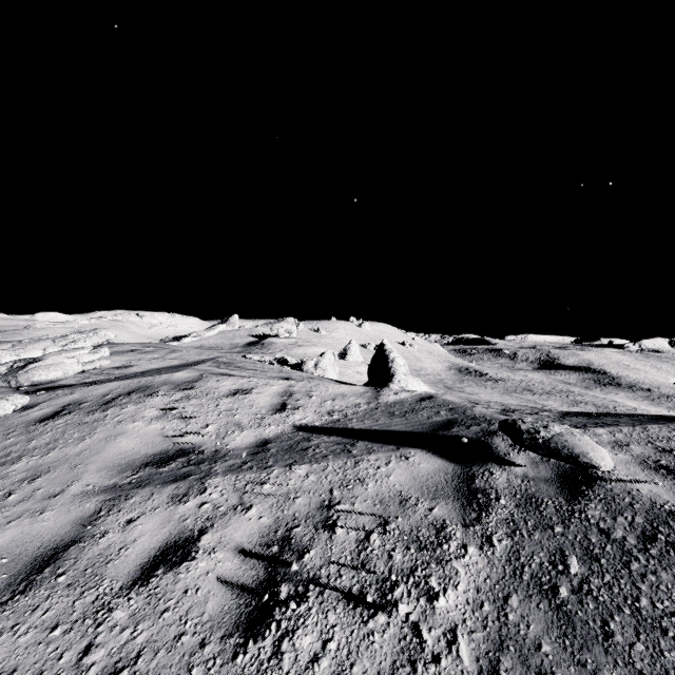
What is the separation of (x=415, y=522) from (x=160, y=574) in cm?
233

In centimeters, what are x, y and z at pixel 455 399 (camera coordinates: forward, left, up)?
(753, -262, -138)

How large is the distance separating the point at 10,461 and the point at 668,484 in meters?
8.12

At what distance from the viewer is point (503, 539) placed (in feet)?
10.1

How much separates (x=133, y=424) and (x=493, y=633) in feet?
17.9

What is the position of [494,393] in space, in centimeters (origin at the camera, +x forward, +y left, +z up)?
(7012, -3254, -1172)

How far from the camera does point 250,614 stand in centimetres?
257

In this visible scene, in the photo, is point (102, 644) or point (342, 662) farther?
point (102, 644)

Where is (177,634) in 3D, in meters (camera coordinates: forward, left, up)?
(2.46, 1.17, -2.17)

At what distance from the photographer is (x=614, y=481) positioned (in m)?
3.51

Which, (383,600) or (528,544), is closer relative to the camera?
(383,600)

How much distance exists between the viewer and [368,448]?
15.2 feet

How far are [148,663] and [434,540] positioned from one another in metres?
2.35

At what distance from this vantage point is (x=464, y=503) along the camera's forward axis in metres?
3.50

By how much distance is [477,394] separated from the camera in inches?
2207

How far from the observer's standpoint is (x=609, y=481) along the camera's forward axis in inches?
139

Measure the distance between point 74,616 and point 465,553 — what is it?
3201 millimetres

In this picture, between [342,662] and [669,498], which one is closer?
[342,662]

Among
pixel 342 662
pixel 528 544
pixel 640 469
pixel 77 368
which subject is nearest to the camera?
pixel 342 662

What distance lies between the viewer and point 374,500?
3.61 meters

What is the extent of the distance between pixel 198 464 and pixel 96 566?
1.69m

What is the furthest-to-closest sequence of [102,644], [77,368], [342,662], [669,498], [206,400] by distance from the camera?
[77,368]
[206,400]
[669,498]
[102,644]
[342,662]

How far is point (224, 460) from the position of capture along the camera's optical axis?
4.75 metres
